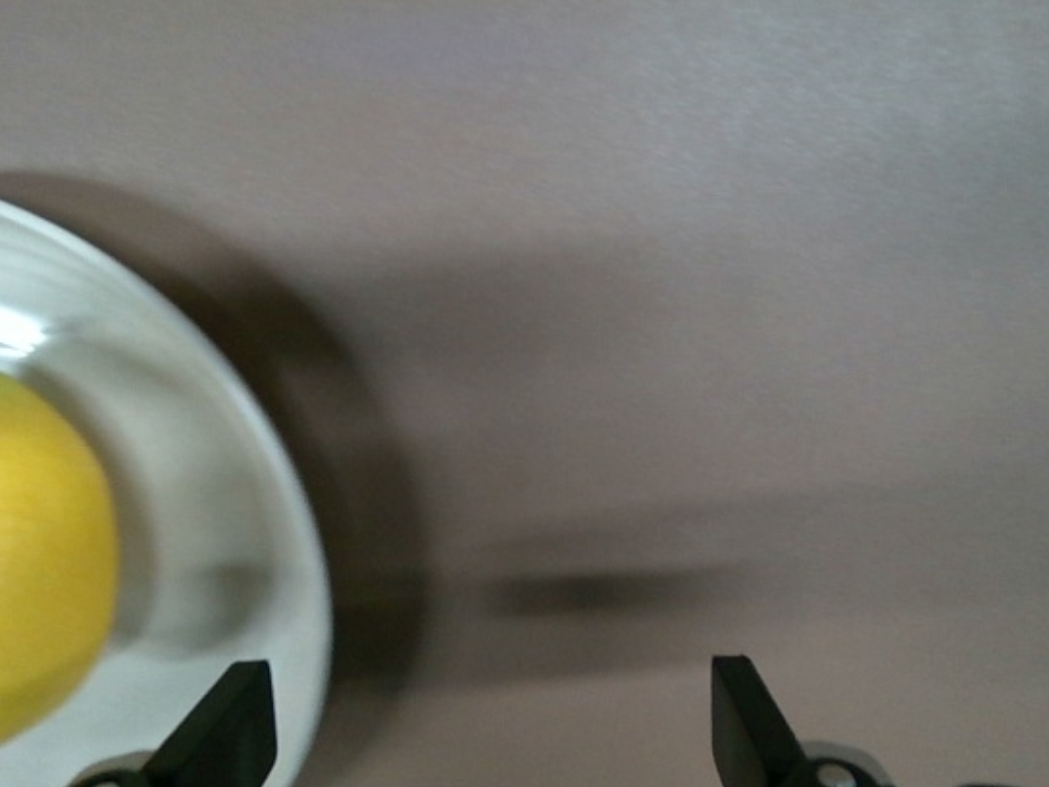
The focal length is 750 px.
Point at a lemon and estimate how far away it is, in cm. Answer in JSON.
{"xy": [0, 576], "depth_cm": 14.6}
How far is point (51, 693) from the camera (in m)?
0.16
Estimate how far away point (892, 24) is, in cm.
16.3
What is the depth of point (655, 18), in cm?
16.5
